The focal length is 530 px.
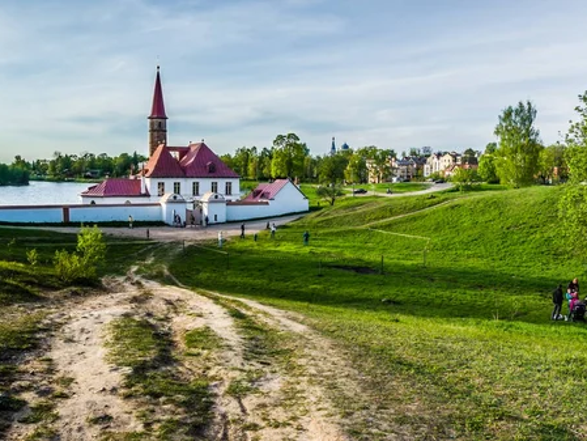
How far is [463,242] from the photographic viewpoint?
39361 mm

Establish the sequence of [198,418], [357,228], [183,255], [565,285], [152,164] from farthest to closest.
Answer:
[152,164], [357,228], [183,255], [565,285], [198,418]

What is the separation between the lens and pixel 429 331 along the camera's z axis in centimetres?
1706

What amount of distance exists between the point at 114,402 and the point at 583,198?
22821mm

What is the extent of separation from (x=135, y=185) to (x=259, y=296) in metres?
43.7

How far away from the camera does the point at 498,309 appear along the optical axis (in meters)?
23.7

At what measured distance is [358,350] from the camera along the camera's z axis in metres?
13.5

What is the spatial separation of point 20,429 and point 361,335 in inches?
379

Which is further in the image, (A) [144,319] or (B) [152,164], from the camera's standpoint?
(B) [152,164]

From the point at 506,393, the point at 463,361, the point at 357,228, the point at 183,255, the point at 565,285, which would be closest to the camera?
the point at 506,393

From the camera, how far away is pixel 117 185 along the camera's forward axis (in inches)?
2510

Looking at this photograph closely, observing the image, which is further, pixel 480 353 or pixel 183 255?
pixel 183 255

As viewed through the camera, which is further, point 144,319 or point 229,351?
point 144,319

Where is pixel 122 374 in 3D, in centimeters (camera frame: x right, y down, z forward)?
(-337, 303, 1046)

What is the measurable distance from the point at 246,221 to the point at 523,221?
29.4 metres

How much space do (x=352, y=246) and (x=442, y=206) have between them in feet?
44.6

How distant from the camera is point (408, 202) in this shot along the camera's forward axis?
5346cm

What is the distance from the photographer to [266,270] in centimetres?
3105

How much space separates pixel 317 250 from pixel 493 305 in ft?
51.5

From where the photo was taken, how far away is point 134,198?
206 ft

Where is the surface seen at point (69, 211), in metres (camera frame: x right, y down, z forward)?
(-22.21, -0.91, 52.83)

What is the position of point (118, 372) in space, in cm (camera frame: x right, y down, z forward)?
(-349, 303, 1061)

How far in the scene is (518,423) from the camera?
29.2 ft
